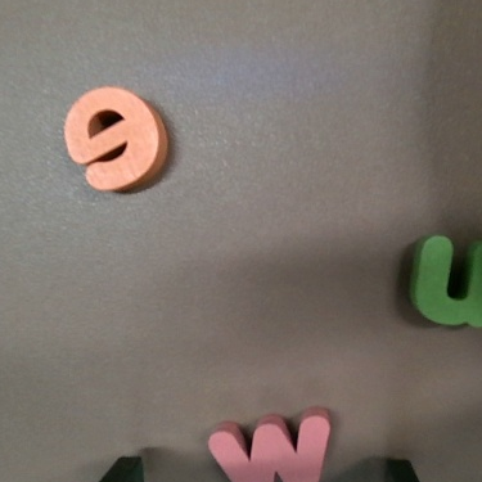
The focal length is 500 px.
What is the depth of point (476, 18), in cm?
13.0
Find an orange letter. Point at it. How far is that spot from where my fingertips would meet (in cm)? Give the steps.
Where the fingertips would meet: at (268, 478), depth ≈ 16.4 cm
Orange letter: at (113, 131), depth ≈ 13.1 cm
Forward = object depth - fingertip depth = 13.1 - 16.4 = -3.3 cm
Right of the fingertips ≈ -3.9 cm
Down from the fingertips ≈ -10.4 cm
Total distance = √(forward² + right² + down²) = √((-3.3)² + (-3.9)² + (-10.4)²) = 11.6 cm
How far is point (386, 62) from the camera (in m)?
0.133
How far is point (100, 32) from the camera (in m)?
0.134
